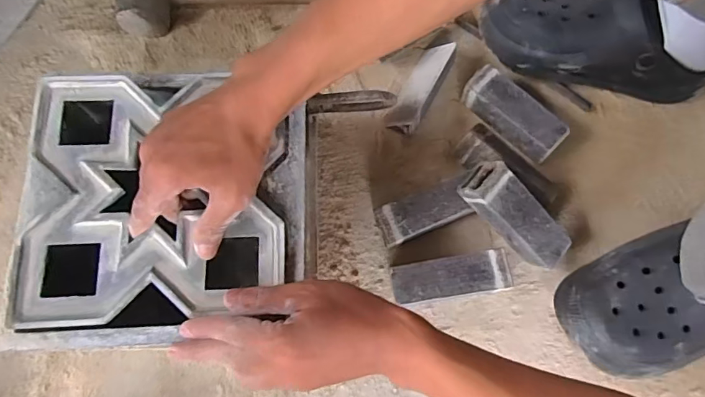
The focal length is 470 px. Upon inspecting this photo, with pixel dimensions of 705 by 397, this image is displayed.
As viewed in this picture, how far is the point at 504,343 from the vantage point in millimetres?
467

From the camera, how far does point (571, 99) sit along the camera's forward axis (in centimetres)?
53.7

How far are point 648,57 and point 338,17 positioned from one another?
36.7 cm

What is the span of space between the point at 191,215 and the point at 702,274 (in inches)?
16.54

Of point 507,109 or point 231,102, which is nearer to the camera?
point 231,102

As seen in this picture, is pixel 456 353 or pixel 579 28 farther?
pixel 579 28

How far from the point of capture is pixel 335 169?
1.754ft

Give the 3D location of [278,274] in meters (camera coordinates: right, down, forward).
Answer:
(-0.056, 0.058, 0.362)

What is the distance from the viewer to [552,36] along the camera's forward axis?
49.3 cm

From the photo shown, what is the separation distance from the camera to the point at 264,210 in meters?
0.377

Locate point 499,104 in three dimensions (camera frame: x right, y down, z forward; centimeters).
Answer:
(15.9, -10.2, 49.9)

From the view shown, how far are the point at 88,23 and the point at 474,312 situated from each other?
0.563m

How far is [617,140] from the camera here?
1.729 feet

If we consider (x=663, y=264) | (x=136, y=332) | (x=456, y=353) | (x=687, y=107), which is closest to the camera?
(x=456, y=353)

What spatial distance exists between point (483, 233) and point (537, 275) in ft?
0.229

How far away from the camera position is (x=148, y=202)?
1.095ft

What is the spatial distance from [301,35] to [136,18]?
0.325 metres

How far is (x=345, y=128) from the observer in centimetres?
54.6

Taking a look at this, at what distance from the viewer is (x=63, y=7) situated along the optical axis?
595 mm

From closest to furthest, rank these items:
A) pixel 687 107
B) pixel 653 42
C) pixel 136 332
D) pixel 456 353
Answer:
1. pixel 456 353
2. pixel 136 332
3. pixel 653 42
4. pixel 687 107

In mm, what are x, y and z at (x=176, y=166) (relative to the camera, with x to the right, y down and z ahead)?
(-116, -21, 316)

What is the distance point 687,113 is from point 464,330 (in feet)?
1.231

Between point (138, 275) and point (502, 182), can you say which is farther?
point (502, 182)
